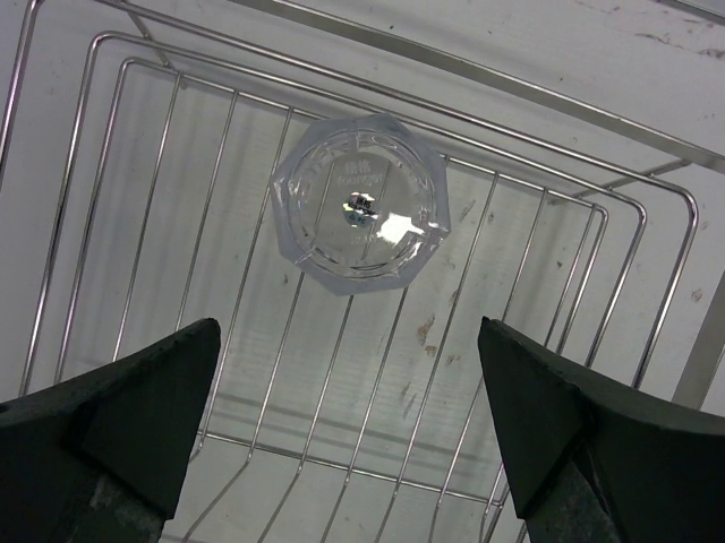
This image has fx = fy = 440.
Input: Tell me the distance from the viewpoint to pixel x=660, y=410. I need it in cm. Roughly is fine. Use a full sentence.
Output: The photo places pixel x=660, y=410 at a depth of 7 cm.
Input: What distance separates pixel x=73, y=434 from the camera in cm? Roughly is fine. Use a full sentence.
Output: From where the picture was taken, pixel x=73, y=434 is about 8 cm away.
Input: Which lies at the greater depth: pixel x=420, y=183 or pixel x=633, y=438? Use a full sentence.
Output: Seen from the camera, of pixel x=420, y=183 and pixel x=633, y=438 the further one is pixel x=420, y=183.
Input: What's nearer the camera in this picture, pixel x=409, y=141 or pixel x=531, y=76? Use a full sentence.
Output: Looking at pixel x=409, y=141 and pixel x=531, y=76, what sits nearer the lens is pixel x=409, y=141.
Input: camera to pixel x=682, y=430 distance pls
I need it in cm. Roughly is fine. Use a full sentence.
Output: From where the picture was taken, pixel x=682, y=430 is about 6 cm away.
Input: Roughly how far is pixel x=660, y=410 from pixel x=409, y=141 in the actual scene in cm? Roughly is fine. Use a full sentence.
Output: Taking depth into account, pixel x=660, y=410 and pixel x=409, y=141 are 11 cm apart.
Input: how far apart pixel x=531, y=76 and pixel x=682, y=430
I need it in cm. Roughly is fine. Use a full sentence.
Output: The real-world distance between pixel x=531, y=76 and pixel x=682, y=430 is approximately 26 cm.
